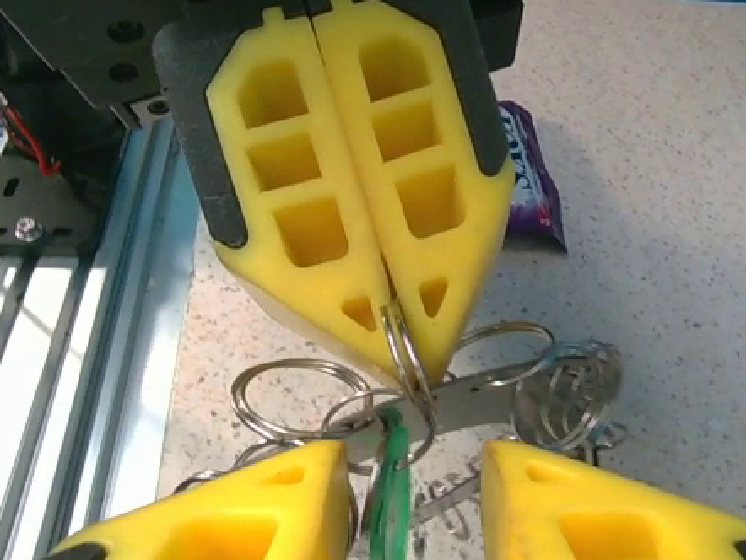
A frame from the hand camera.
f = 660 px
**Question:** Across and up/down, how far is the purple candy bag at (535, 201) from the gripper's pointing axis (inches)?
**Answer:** 3.1 to the right, then 3.7 down

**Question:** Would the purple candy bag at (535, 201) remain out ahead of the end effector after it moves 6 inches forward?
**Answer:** yep

